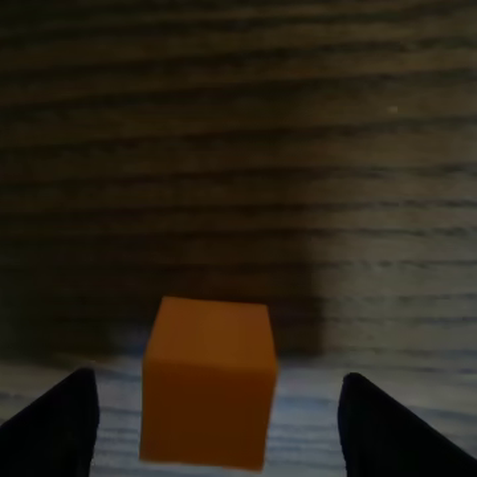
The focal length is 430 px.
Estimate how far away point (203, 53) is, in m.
0.086
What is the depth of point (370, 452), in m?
0.073
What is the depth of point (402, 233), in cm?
9.9
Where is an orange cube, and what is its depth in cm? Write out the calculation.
Pixel: (210, 359)
Opposite edges: (143, 377), (273, 388)
Span in the image = sqrt((273 - 143)^2 + (388 - 377)^2) = 130 px
Real span ≈ 2.5 cm
Depth = focal length * real span / span in the image = 430 * 2.5 / 130 = 8.3 cm
